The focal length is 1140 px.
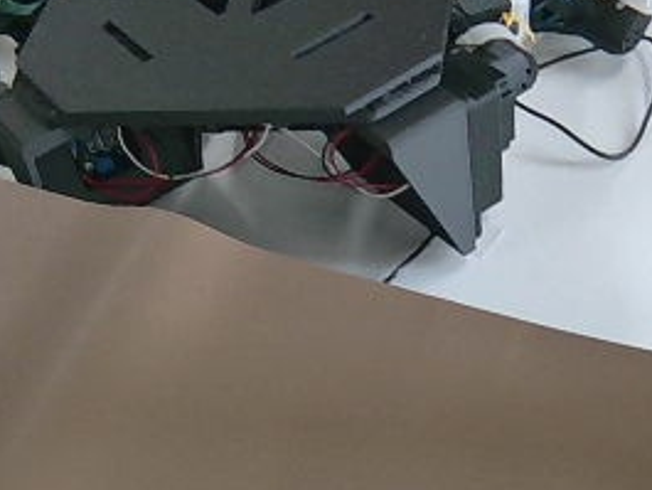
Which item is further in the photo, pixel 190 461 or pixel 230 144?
pixel 230 144

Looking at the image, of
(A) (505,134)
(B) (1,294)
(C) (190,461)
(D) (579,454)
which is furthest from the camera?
(A) (505,134)

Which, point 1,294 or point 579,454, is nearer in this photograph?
point 579,454

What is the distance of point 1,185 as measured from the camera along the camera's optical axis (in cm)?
63.6

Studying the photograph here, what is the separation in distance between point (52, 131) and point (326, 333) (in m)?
0.207

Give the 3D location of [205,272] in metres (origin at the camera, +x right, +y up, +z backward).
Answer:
(-0.060, -0.014, -0.570)

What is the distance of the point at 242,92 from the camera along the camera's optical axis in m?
0.613

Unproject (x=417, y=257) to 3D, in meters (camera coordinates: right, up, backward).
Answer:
(0.055, -0.007, -0.685)

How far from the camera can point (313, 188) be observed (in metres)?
0.733

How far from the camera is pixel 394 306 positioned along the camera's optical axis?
54.0 cm

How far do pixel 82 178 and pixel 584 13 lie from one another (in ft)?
1.116

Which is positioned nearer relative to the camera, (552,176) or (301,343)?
(301,343)

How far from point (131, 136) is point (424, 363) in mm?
282

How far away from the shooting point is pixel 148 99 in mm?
622

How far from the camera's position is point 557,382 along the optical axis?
0.498m

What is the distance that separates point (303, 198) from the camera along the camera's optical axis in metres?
0.731

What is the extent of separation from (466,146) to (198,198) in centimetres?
20.3

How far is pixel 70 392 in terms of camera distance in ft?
1.778

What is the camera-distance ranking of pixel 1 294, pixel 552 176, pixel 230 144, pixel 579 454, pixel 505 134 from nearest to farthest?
pixel 579 454 < pixel 1 294 < pixel 505 134 < pixel 552 176 < pixel 230 144

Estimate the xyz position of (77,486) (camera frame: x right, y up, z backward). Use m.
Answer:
(-0.111, -0.108, -0.509)

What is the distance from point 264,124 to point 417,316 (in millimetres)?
146

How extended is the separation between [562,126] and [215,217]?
0.231 meters

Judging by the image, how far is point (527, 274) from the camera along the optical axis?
2.188 feet
